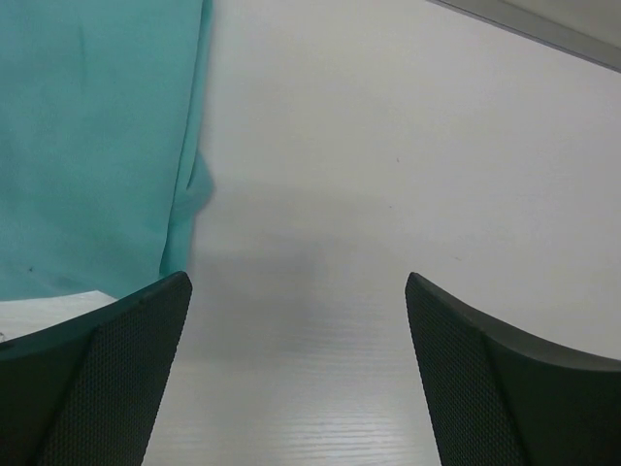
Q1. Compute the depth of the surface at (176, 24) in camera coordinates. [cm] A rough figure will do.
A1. approximately 23cm

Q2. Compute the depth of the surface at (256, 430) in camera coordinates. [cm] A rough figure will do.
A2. approximately 26cm

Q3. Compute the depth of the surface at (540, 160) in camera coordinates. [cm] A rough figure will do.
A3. approximately 36cm

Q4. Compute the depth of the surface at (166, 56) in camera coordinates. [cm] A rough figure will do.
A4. approximately 22cm

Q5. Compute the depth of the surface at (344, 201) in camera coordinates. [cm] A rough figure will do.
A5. approximately 29cm

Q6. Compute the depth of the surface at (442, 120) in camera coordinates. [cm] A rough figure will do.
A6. approximately 32cm

